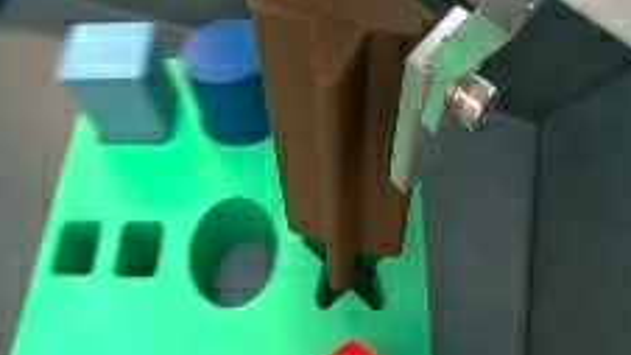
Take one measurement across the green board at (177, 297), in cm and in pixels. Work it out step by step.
Physical span ~ 22.8 cm
Edge pixels: (29, 297), (425, 297)
Span in the image = 425 - 29 = 396 px
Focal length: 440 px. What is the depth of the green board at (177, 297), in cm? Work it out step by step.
Depth = focal length * physical span / span in the image = 440 * 22.8 / 396 = 25.3 cm
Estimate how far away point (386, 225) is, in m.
0.170
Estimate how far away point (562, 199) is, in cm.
29.6
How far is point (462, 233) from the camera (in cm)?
31.0
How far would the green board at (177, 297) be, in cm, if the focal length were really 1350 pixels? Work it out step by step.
Depth = focal length * physical span / span in the image = 1350 * 22.8 / 396 = 77.7 cm
